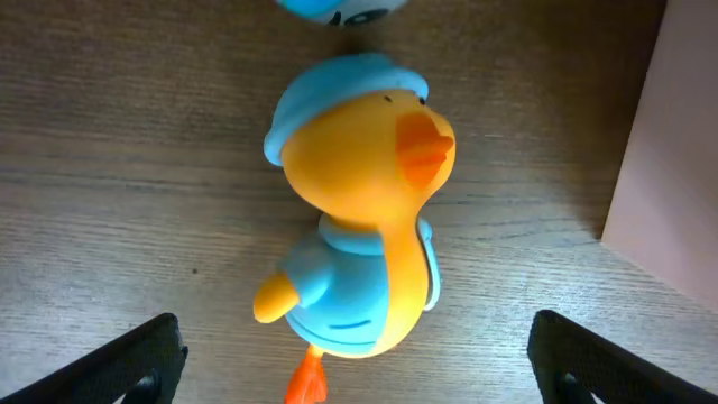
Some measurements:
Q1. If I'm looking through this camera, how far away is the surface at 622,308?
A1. 18.0 cm

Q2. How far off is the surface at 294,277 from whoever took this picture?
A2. 10.7 cm

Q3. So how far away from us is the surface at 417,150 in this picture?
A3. 9.7 cm

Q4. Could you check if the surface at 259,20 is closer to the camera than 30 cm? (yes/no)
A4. yes

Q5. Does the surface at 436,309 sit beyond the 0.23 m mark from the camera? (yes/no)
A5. no

